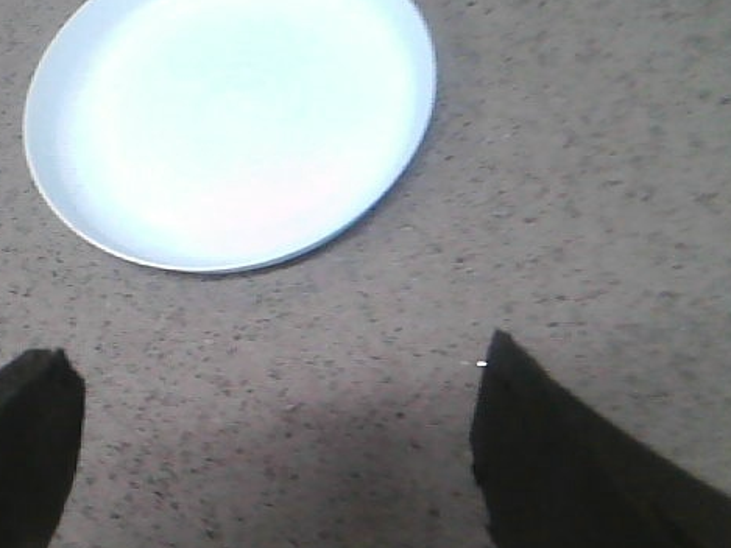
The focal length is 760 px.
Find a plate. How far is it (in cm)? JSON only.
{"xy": [233, 100], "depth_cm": 35.9}
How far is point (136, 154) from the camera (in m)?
0.35
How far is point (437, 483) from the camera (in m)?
0.26
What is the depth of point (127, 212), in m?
0.33
